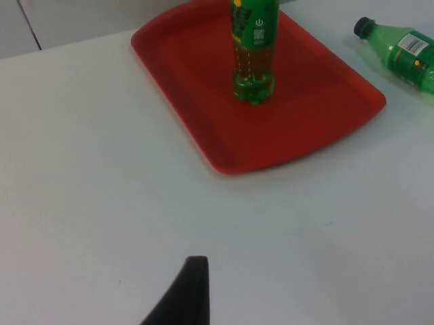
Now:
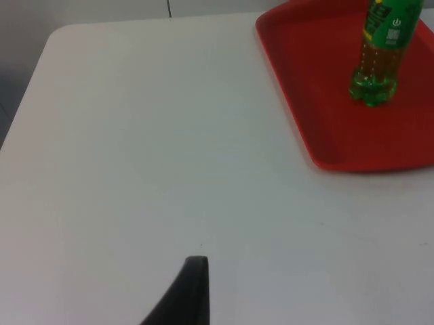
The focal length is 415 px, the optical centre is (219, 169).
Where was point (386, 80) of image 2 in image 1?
[265, 77]
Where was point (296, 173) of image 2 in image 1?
[200, 184]
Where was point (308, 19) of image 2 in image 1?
[182, 30]
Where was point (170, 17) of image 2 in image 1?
[40, 50]
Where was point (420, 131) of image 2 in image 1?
[304, 118]
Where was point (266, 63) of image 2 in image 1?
[150, 80]
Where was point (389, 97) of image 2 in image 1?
[271, 93]
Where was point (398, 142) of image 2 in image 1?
[287, 133]
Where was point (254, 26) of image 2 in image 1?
[130, 45]
